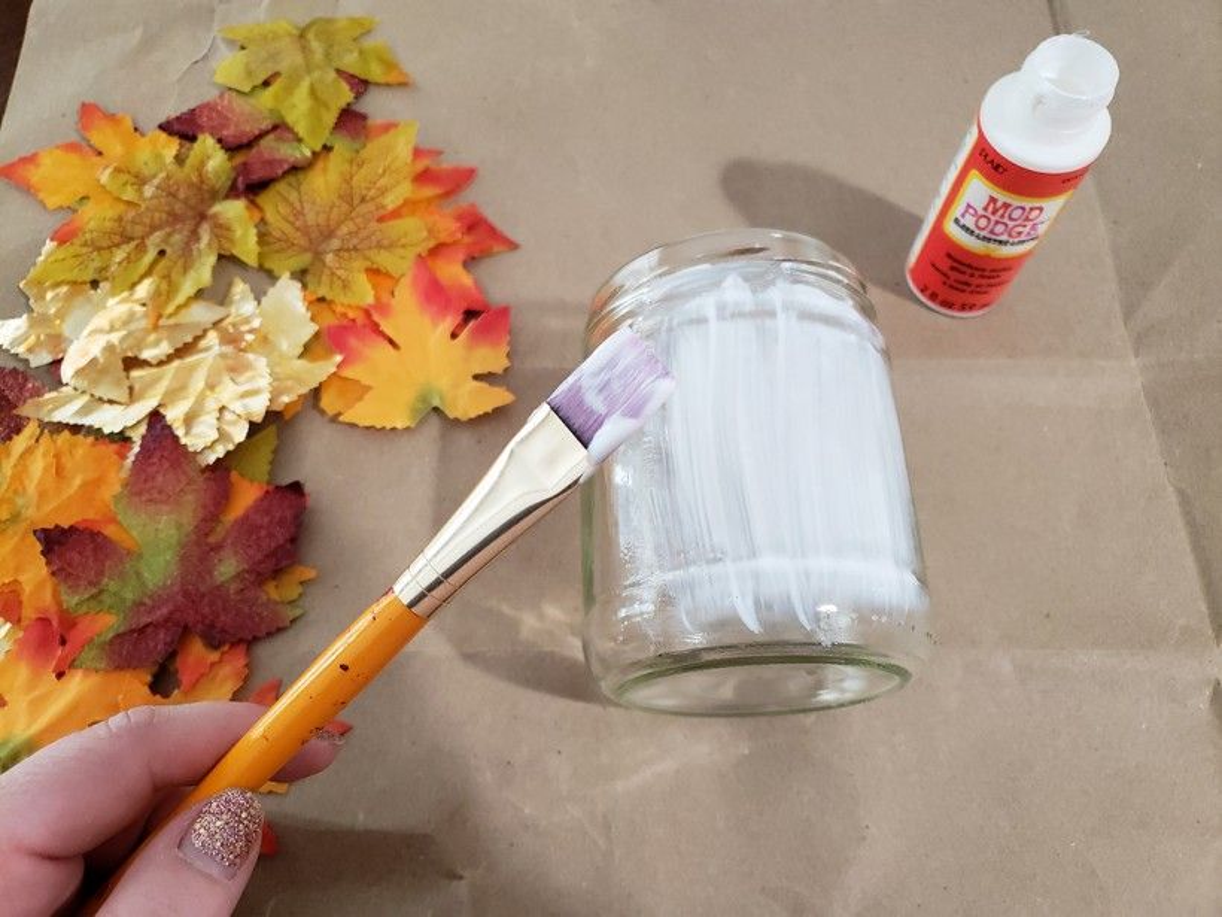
- How wide do my fingers need to spread to hold the white bottle cap?
a. 42 mm b. 23 mm c. 147 mm d. 79 mm
- b. 23 mm
- How long would the clear glass jar near (753,489) be if I held it up to a ruler?
a. 22 mm b. 63 mm c. 106 mm d. 37 mm
- c. 106 mm
- Can I get the width of the clear glass jar near (753,489)?
a. 71 mm b. 17 mm c. 35 mm
- a. 71 mm
- Determine the length of the jar base.
a. 74 mm b. 110 mm
- a. 74 mm
